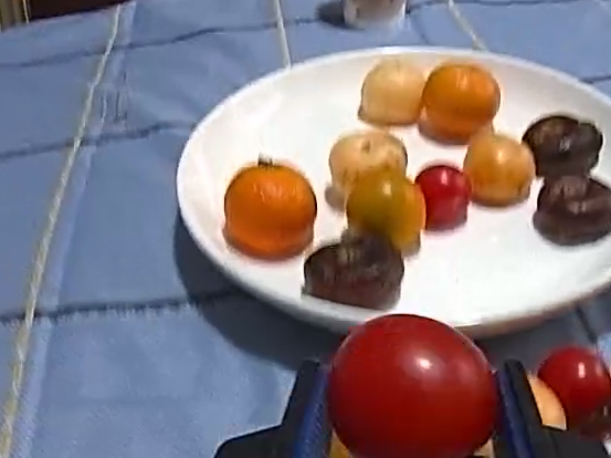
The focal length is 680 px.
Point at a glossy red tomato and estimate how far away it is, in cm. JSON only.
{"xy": [411, 396], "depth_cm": 10.9}
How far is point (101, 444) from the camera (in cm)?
24.7
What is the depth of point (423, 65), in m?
0.45
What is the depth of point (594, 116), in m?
0.40
